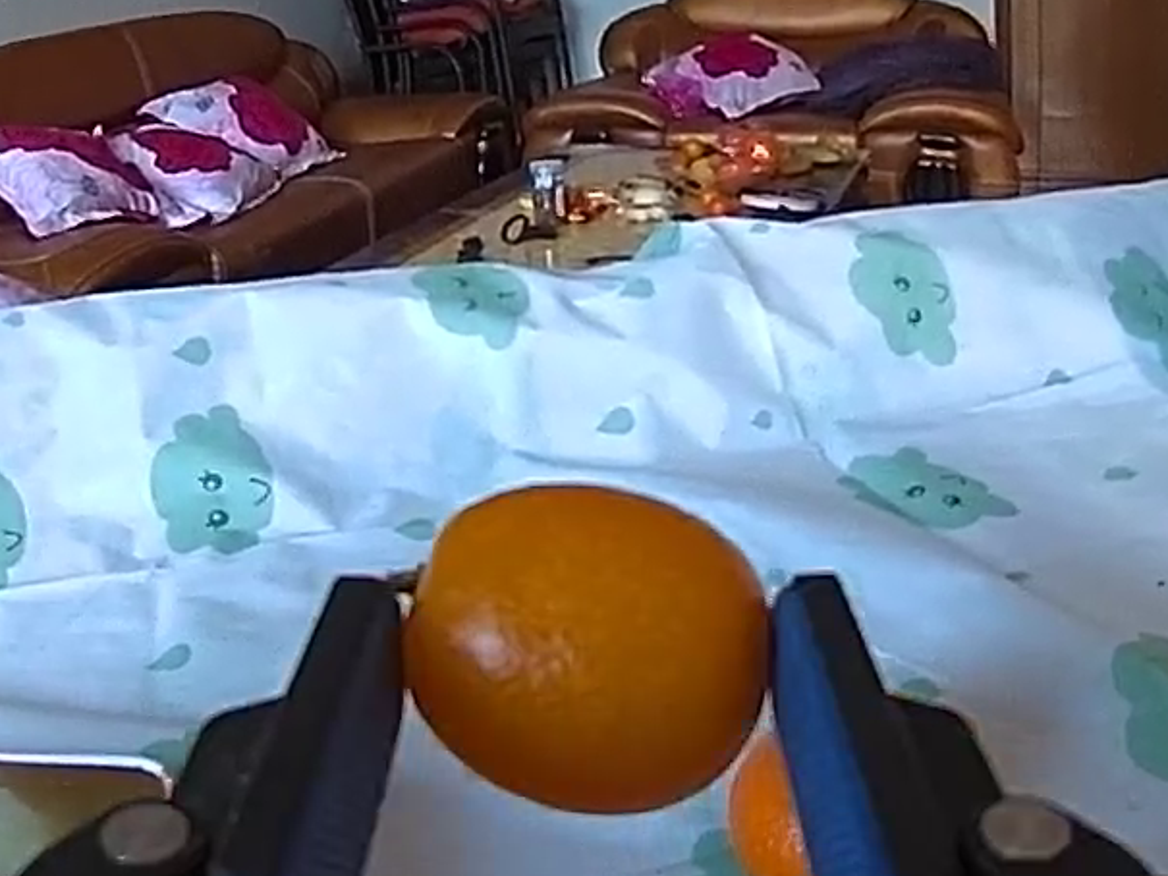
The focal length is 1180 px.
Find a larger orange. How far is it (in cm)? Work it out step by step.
Pixel: (580, 631)
Opposite edges: (418, 591), (762, 706)
Apparent span = sqrt((762 - 418)^2 + (706 - 591)^2) = 363 px
True span: about 3.6 cm
Depth = focal length * true span / apparent span = 1180 * 3.6 / 363 = 11.7 cm
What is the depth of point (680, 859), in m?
0.231
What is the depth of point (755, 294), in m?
0.465
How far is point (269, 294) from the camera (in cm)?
44.1
